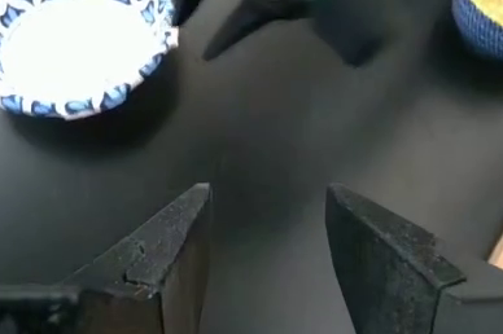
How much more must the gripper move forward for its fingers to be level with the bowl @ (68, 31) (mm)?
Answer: 310 mm ahead.
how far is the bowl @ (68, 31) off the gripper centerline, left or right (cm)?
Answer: It comes to 16.8 cm to the left.
